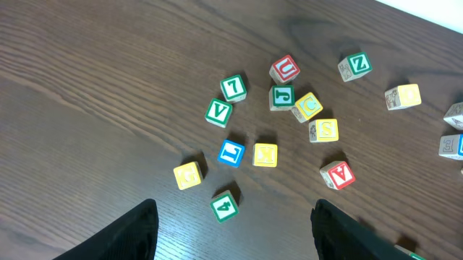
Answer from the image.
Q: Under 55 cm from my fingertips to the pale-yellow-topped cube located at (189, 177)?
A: Yes.
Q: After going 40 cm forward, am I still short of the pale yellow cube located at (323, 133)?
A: No.
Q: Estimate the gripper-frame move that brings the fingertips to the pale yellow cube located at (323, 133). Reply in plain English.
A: The fingertips will meet the pale yellow cube located at (323, 133) after a gripper-frame move of 12.4 cm to the right, 7.3 cm down and 21.6 cm forward.
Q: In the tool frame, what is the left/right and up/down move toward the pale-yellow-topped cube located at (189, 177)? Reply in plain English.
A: To center the pale-yellow-topped cube located at (189, 177) on the tool axis, the gripper moves 5.8 cm to the left and 12.1 cm down.
